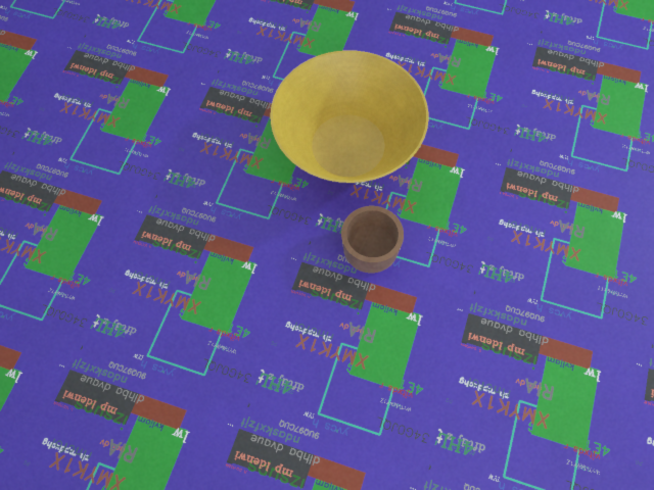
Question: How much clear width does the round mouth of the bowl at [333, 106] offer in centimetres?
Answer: 13.8 cm

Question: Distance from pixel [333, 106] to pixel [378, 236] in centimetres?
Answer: 14.3 cm

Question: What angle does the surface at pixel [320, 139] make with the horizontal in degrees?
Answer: 0 deg

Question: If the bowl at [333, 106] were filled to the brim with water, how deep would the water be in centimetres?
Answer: 5.3 cm

